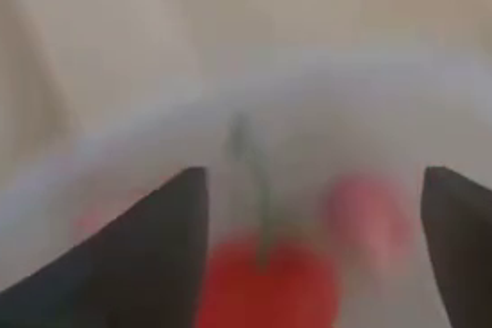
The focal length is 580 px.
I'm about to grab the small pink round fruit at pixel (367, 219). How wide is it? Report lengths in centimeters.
Roughly 3.1 cm.
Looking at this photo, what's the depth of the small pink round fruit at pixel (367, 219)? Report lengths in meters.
Roughly 0.184 m.
